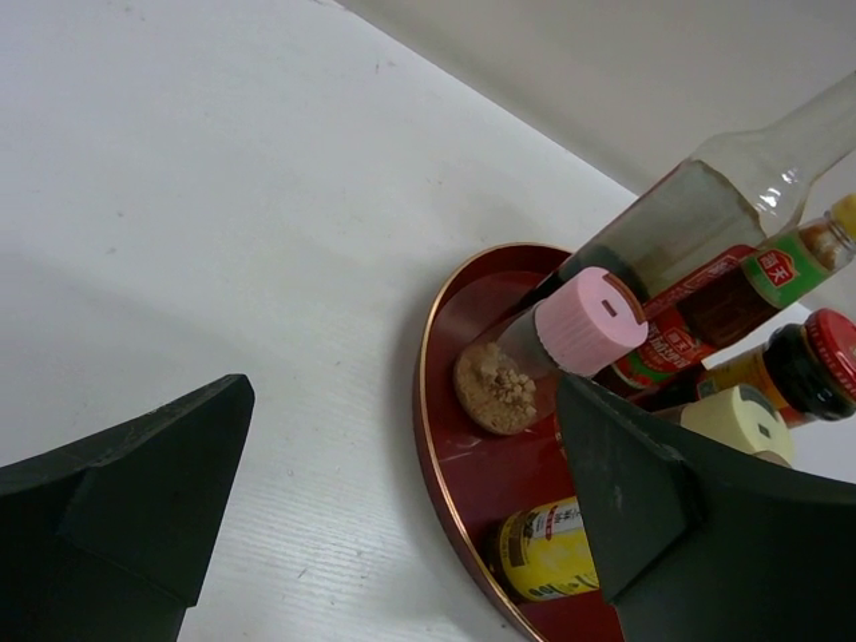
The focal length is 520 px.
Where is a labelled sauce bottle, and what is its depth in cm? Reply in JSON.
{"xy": [738, 193], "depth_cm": 25.7}
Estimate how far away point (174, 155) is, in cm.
31.2
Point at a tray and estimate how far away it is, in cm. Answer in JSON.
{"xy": [483, 478], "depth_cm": 30.1}
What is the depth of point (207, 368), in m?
0.258
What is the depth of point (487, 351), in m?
0.305
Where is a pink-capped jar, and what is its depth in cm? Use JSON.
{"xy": [590, 321], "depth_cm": 24.4}
